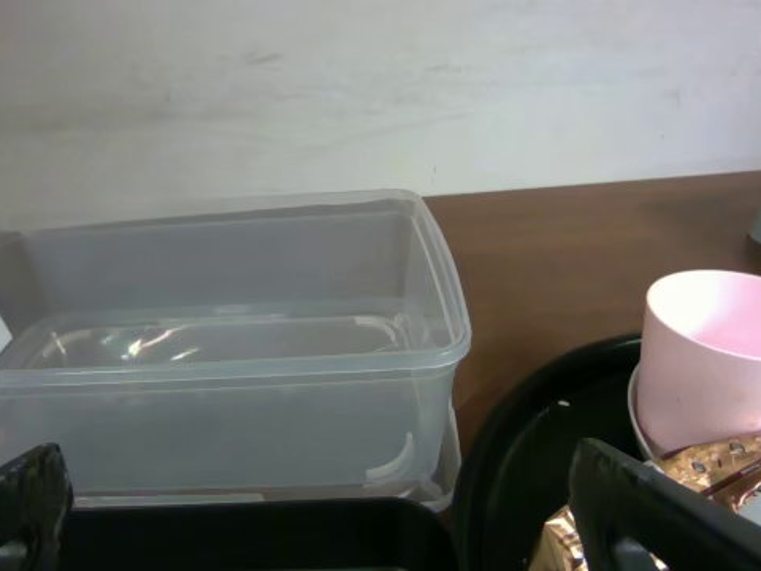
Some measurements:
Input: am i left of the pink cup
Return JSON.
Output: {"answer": true}
